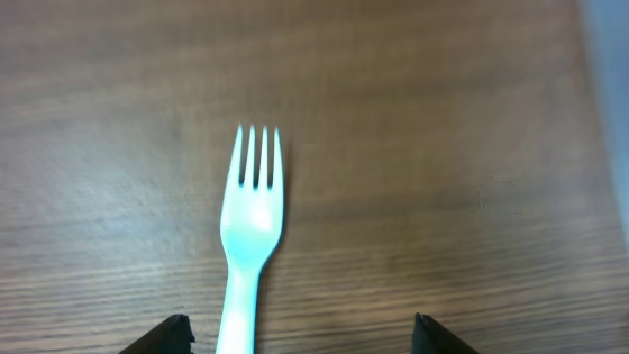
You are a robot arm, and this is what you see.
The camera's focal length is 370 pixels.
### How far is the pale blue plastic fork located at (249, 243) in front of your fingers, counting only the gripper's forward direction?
approx. 5.8 cm

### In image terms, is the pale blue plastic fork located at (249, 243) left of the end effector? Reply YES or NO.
YES

